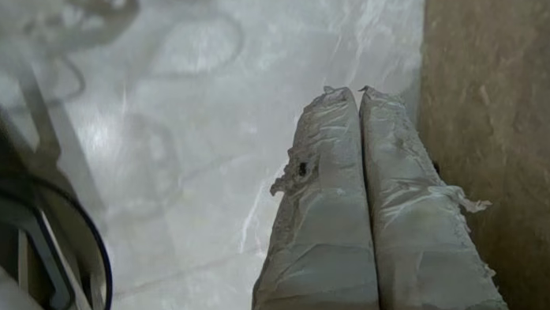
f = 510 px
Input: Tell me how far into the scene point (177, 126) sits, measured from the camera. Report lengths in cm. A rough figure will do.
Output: 64 cm
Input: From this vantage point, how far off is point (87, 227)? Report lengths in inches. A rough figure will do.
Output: 27 in
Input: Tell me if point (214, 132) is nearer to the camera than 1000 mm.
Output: yep
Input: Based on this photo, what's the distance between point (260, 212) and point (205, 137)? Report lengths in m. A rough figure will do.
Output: 0.18 m
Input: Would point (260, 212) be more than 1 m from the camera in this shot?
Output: nope
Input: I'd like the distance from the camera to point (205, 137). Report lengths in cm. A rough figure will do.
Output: 67 cm
